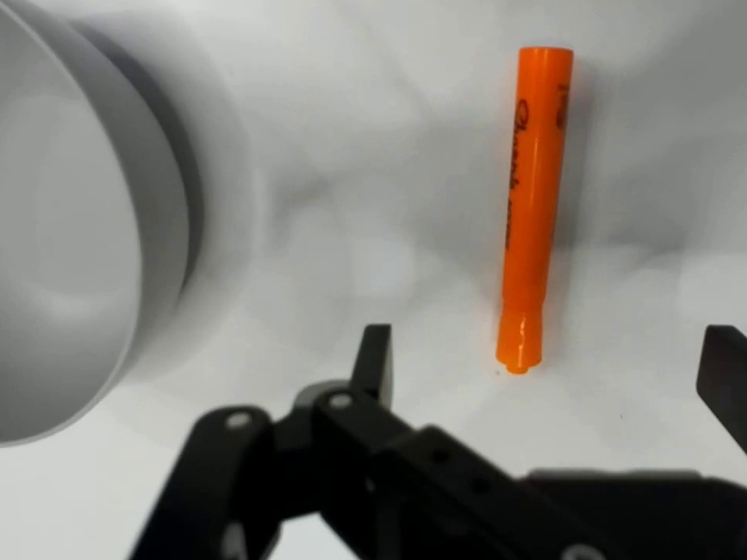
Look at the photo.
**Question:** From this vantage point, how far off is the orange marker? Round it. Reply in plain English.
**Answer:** The orange marker sits 20 centimetres from the camera.

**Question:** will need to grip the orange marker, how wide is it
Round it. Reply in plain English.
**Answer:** The orange marker has a width of 2 centimetres.

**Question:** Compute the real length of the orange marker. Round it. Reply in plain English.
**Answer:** The longest visible dimension of the orange marker is 12 centimetres.

